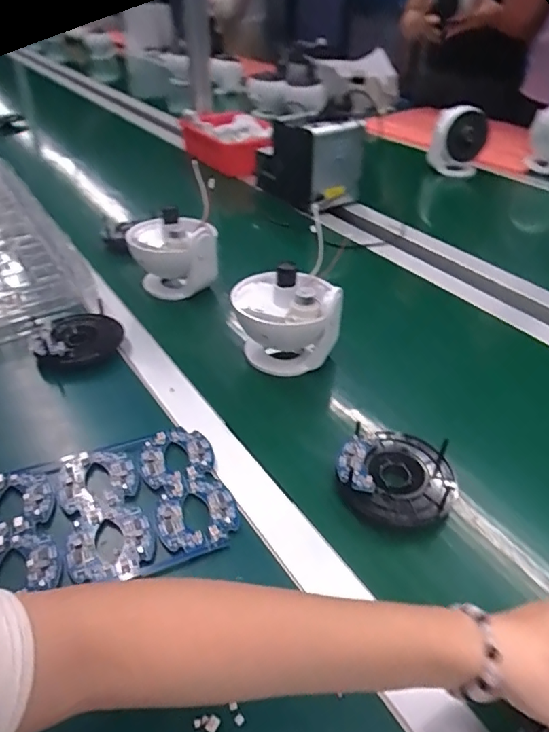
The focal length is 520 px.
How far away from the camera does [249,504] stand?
72.4 centimetres

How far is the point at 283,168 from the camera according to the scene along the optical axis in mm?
1012

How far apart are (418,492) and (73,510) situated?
0.29 meters

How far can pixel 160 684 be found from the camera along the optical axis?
0.26 meters

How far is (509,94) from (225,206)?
1349mm

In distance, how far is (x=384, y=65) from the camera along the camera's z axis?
1.99 metres

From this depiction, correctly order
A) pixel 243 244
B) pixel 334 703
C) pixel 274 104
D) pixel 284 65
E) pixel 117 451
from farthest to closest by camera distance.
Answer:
pixel 284 65
pixel 274 104
pixel 243 244
pixel 117 451
pixel 334 703

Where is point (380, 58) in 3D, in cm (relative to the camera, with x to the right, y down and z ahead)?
(41.4, -120.5, 202.1)

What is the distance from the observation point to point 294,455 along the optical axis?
63.6cm

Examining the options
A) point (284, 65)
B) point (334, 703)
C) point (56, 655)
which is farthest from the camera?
point (284, 65)

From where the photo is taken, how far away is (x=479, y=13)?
5.017 feet

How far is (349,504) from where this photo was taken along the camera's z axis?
0.43 meters

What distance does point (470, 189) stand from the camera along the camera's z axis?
1340 millimetres

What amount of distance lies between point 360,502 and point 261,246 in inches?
30.46

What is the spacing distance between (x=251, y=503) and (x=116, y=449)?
297mm

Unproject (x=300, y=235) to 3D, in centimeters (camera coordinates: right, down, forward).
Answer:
(5.7, -28.3, 111.4)

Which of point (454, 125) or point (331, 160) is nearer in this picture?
point (331, 160)

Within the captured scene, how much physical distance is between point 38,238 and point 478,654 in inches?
29.65

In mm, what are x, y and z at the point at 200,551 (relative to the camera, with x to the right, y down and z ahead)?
(-57, 144, 398)

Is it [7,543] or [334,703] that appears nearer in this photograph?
[334,703]

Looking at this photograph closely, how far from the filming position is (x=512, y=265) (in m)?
1.68

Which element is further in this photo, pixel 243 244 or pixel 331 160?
pixel 243 244

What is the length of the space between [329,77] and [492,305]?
4.108ft
